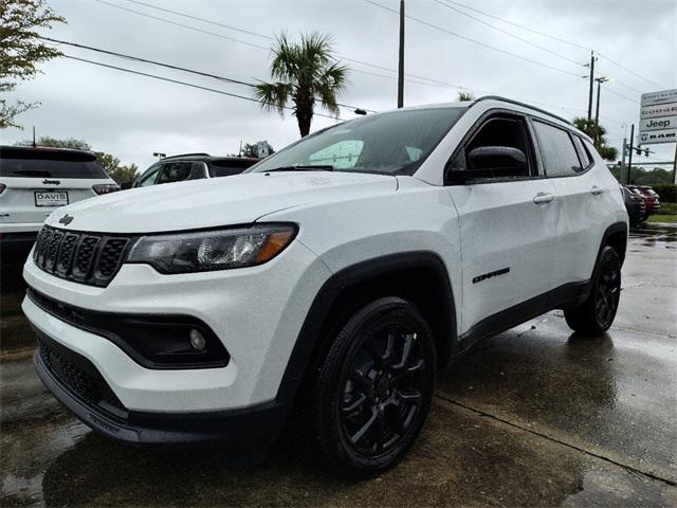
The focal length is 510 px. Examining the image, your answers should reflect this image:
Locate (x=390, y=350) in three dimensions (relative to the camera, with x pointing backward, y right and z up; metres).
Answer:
(-2.17, 0.22, -0.41)

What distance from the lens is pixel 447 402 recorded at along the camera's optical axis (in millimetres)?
2961

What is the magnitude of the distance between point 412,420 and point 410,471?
210mm

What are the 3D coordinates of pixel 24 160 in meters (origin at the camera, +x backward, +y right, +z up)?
(-5.42, -3.33, 0.99)

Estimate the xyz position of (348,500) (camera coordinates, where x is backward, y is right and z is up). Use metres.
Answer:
(-2.00, 0.04, -0.96)

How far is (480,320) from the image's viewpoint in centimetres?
267

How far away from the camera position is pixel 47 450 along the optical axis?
2.41m

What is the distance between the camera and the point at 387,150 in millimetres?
2752

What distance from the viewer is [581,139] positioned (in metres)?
4.12

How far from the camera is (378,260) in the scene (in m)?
2.02

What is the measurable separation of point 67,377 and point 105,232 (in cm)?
67

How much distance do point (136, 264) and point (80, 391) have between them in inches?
25.6

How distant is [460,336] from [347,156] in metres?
1.16

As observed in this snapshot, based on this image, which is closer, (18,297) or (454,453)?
(454,453)

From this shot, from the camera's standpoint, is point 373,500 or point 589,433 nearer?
point 373,500

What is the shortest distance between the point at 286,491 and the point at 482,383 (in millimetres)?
1654

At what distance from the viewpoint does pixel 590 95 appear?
34.6 metres

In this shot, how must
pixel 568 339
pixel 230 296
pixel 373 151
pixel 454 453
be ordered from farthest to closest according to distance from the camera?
1. pixel 568 339
2. pixel 373 151
3. pixel 454 453
4. pixel 230 296

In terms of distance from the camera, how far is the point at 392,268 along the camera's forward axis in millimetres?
2082

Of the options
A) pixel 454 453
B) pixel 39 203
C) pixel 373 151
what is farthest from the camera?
pixel 39 203

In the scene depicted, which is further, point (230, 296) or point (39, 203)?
point (39, 203)

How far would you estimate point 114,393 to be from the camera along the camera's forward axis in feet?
5.68

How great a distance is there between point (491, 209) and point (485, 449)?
1181 mm
